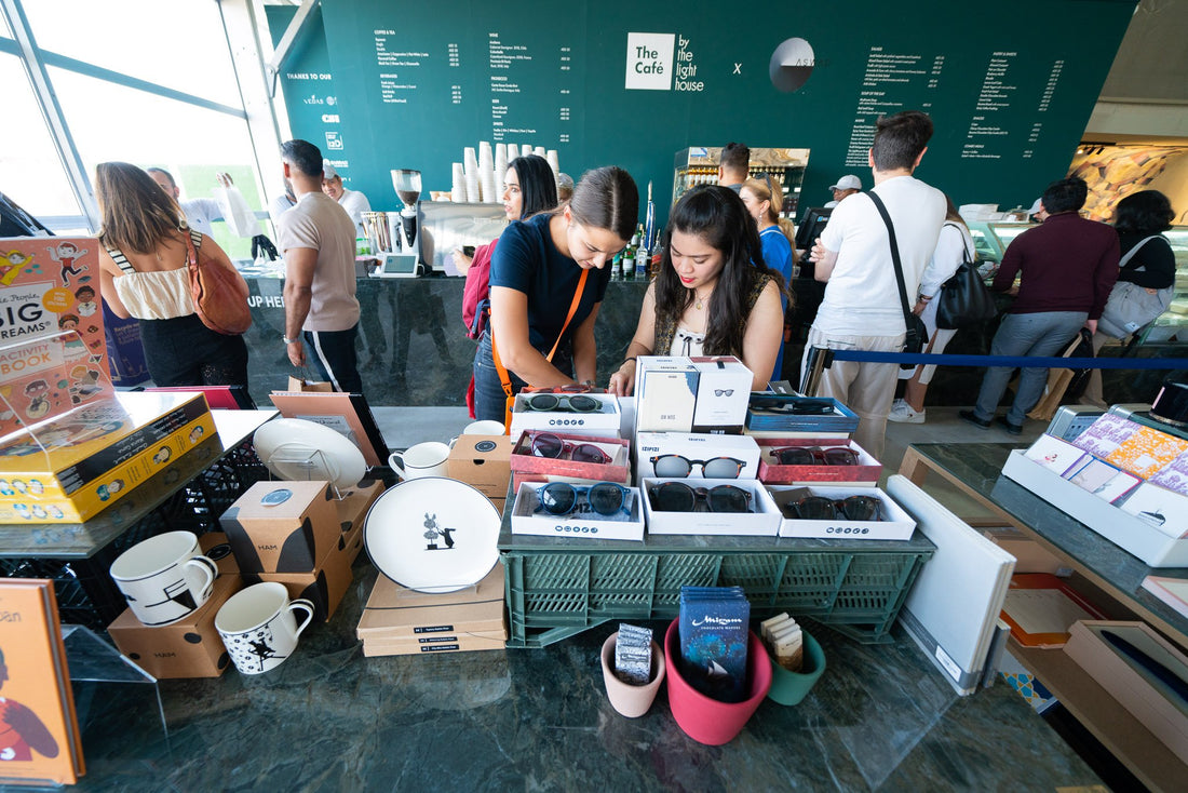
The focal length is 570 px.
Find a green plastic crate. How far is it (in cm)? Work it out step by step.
Location: (677, 563)
Endpoints: (507, 583), (916, 573)
Apparent size = sqrt((916 - 507)^2 + (583 - 573)^2) = 409 px
True size ≈ 57.1 cm
Distance from the camera = focal length * true size / apparent size = 570 * 57.1 / 409 = 79.6 cm
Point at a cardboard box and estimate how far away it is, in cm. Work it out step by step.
Location: (435, 613)
Endpoints: (359, 619), (502, 606)
Apparent size = sqrt((502 - 359)^2 + (619 - 606)^2) = 144 px
True size ≈ 20.1 cm
Distance from the camera = focal length * true size / apparent size = 570 * 20.1 / 144 = 79.6 cm
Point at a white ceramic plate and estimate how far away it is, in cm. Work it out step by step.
Location: (432, 534)
Endpoints: (364, 529), (498, 539)
Apparent size = sqrt((498 - 364)^2 + (539 - 529)^2) = 134 px
True size ≈ 19.8 cm
Distance from the camera = focal length * true size / apparent size = 570 * 19.8 / 134 = 84.2 cm
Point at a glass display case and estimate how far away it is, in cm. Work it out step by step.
Location: (759, 164)
Endpoints: (675, 166), (804, 174)
Apparent size = sqrt((804 - 675)^2 + (174 - 166)^2) = 129 px
True size ≈ 83.9 cm
Distance from the camera = focal length * true size / apparent size = 570 * 83.9 / 129 = 370.7 cm
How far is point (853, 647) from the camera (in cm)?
82.1
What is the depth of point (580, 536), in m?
0.762
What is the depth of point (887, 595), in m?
0.816
